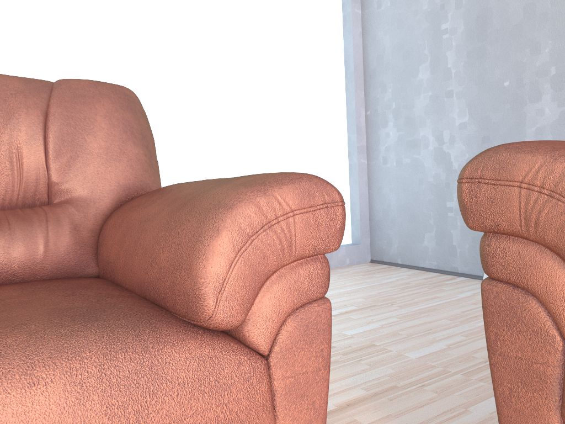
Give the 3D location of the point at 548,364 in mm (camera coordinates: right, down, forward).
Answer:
(386, 221, 711)

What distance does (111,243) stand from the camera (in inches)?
41.6

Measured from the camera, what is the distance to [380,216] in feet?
11.3

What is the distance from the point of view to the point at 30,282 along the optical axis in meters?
1.00

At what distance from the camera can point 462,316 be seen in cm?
210

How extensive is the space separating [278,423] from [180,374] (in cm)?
20

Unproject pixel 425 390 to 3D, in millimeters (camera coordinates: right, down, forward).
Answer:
(405, 506, 1388)

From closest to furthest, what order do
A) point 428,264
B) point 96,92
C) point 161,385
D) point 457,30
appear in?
1. point 161,385
2. point 96,92
3. point 457,30
4. point 428,264

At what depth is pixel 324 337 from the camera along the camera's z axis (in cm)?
79

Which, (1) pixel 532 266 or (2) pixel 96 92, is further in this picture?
(2) pixel 96 92

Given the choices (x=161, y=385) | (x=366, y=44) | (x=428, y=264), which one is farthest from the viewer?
(x=366, y=44)

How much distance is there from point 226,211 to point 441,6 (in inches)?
106

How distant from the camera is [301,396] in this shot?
0.77 meters

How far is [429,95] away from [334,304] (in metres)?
1.47

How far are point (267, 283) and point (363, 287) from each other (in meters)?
2.08

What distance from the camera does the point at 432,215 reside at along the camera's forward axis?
305 centimetres

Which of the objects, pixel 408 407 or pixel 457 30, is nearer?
pixel 408 407

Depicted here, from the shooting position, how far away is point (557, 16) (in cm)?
234

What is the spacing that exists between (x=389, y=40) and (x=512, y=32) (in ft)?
2.92

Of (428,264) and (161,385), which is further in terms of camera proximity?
(428,264)

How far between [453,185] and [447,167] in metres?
0.12

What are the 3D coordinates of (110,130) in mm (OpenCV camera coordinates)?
(-436, -206, 1238)

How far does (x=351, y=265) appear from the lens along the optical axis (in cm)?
344
